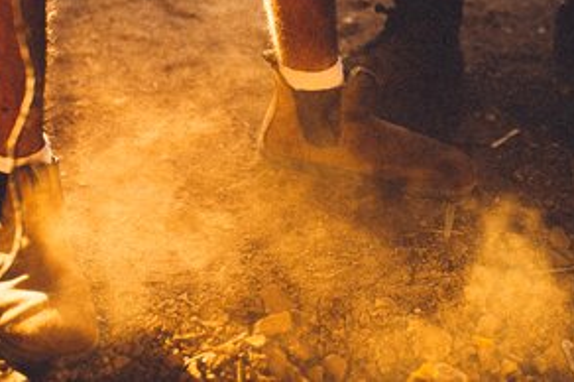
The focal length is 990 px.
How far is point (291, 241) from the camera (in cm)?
117.2
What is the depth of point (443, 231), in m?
1.19
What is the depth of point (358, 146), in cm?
123.2
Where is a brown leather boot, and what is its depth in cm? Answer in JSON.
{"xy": [358, 140], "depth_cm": 123.3}
